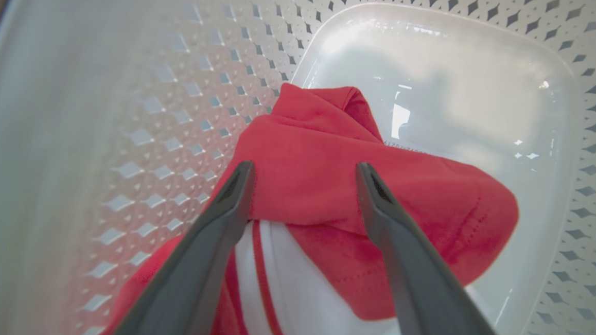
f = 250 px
Query: Not the pixel distance, the real one: how far is the spot at <55, 333> from the spot at <281, 125>? Round it. Tell me briefly.
Result: Straight line: 11 cm.
Query: Tell me the distance from the viewpoint to the spot at <486, 123>. Round it. Tell me briefly.
Result: 16 cm or so.
Query: Please determine how far apart the spot at <484, 143> and the spot at <311, 55> are. Round it. Tell me briefly.
Result: Approximately 13 cm.
Query: From where the camera stands, is the spot at <484, 143> or the spot at <55, 333> closer? Tell me briefly.
Result: The spot at <55, 333> sits closer.
Query: Tell me how far into the scene the spot at <316, 50> sits, measured from the camera. Round it. Tell me briefly.
Result: It's about 17 cm away.
Query: Is the spot at <107, 63> nearer the camera than the spot at <311, 55>, or is it the reverse? Tell me briefly.
Result: The spot at <107, 63>, I think.
Query: How far does the spot at <281, 125> lie from the point of view of this shot? Round it. Tell me briefly.
Result: Estimated at 13 cm.
